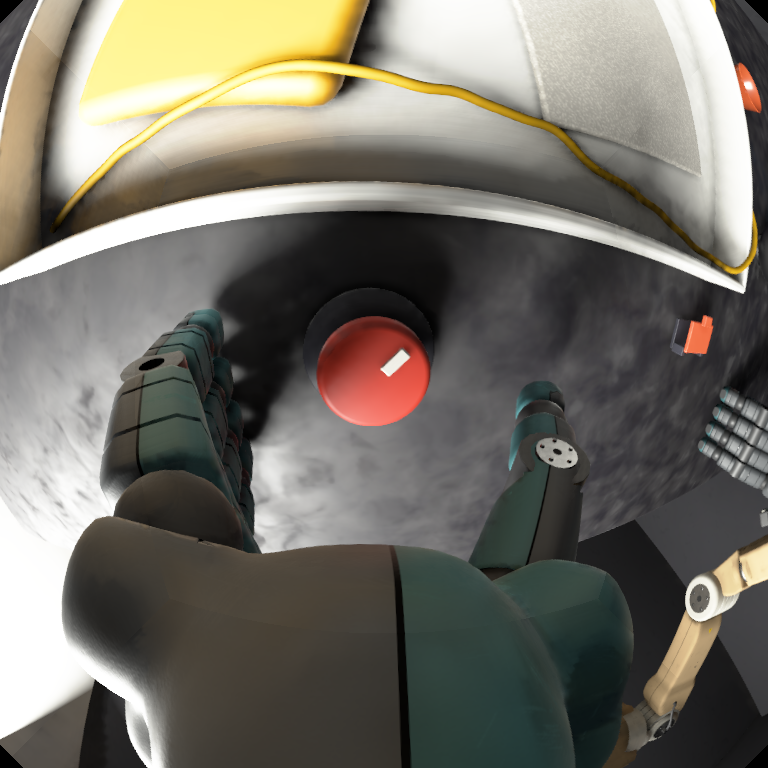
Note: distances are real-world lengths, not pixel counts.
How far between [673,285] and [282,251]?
314 mm

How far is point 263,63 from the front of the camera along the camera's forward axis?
82 millimetres

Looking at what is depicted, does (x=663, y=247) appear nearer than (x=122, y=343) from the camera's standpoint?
Yes

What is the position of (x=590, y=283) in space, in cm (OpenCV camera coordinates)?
(14.5, -7.0, 18.2)

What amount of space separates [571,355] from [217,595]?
0.793ft

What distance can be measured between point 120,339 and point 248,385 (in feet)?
0.325

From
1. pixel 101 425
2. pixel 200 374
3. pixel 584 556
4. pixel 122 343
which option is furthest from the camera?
pixel 584 556

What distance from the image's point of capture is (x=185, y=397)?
69mm

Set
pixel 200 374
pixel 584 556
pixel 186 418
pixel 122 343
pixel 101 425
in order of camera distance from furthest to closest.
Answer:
pixel 584 556
pixel 101 425
pixel 122 343
pixel 200 374
pixel 186 418

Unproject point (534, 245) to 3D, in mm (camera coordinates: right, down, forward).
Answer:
(93, -85, 168)

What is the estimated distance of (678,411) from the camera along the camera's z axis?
10.24 inches

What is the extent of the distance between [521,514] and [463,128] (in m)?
0.183

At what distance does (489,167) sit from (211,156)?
0.150m

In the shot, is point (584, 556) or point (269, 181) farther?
point (584, 556)

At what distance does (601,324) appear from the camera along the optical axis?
19.7 centimetres

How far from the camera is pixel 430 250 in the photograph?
0.164m

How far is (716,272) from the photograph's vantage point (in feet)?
0.439

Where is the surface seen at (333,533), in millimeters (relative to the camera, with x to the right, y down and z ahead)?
(-44, 131, 254)

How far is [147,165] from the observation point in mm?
112

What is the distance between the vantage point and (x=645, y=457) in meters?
0.282

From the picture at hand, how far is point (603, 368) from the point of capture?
0.215 metres

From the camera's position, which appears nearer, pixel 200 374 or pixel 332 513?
pixel 200 374

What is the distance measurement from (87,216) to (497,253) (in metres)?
0.257
